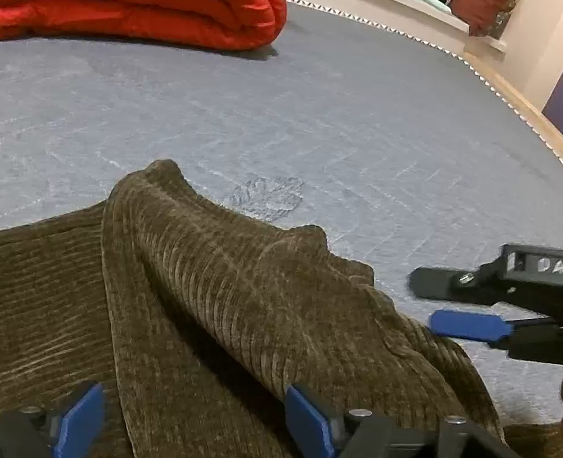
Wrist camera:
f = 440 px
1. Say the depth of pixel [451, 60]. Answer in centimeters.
132.0cm
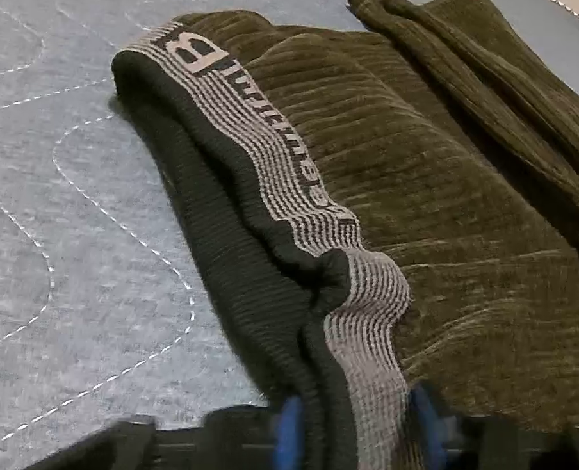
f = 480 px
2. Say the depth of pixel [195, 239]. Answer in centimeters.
17.6cm
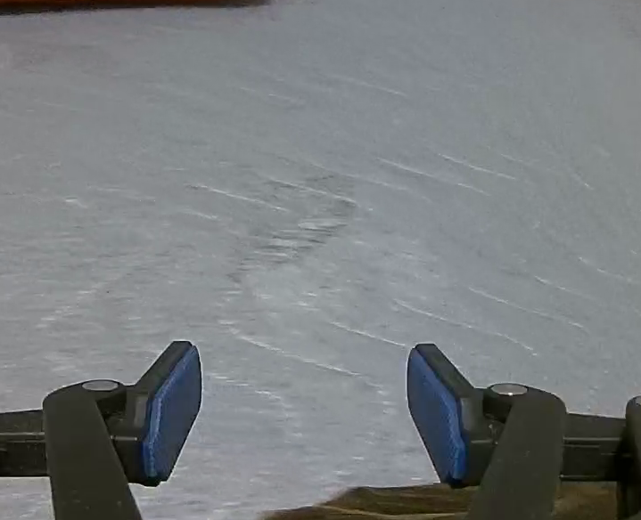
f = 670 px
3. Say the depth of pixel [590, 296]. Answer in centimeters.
43.1cm
